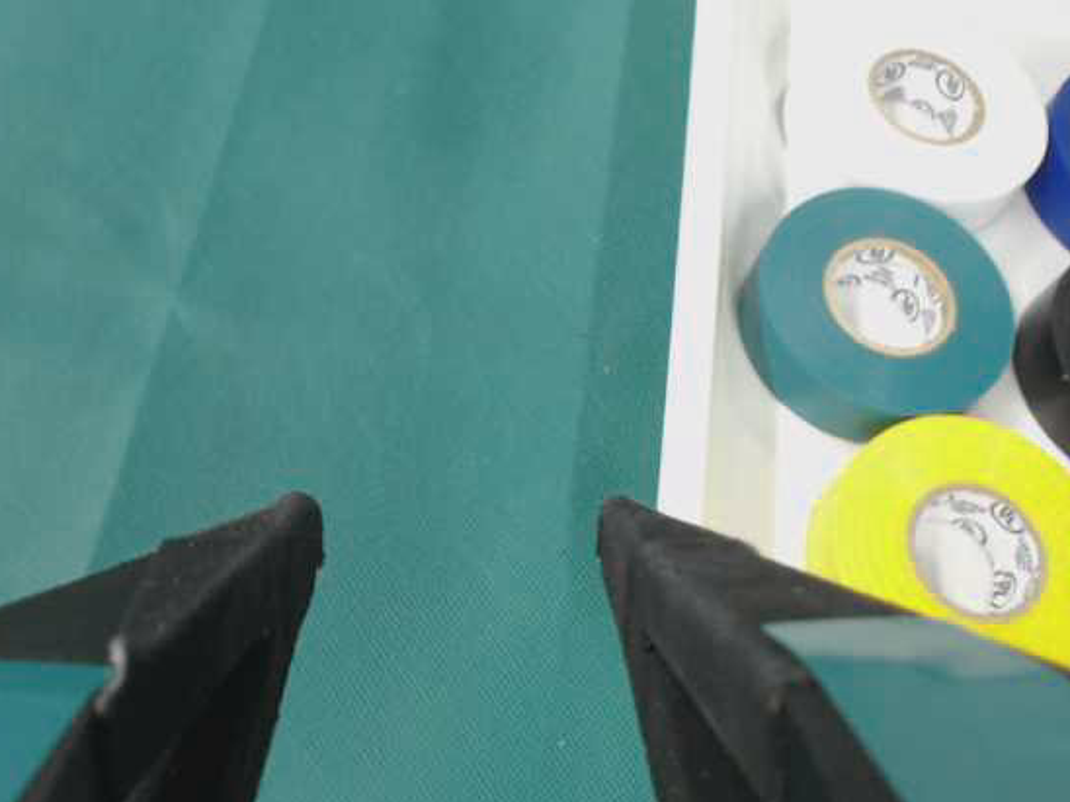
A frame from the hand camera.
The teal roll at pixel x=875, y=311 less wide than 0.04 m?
No
